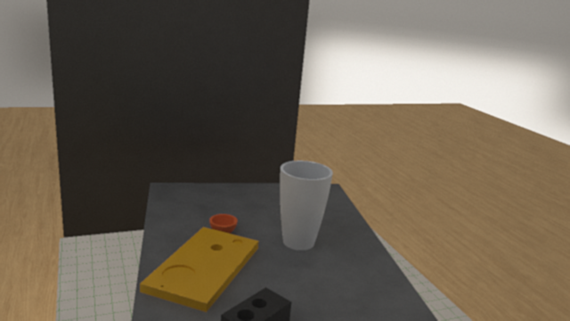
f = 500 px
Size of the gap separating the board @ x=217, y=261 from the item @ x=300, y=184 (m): 0.049
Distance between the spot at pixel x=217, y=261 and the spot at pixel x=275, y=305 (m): 0.162
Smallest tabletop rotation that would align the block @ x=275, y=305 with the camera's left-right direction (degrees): 51
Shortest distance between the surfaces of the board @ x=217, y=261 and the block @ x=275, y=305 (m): 0.048
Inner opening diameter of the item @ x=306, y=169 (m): 0.084
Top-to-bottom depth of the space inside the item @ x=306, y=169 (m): 0.143
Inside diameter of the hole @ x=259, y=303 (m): 0.022
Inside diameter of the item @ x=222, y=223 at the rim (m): 0.044
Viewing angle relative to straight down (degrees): 70
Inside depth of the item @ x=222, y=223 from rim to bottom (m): 0.016
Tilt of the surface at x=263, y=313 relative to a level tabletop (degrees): 1
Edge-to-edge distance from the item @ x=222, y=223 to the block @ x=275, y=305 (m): 0.215
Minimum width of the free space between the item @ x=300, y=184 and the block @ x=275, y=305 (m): 0.171
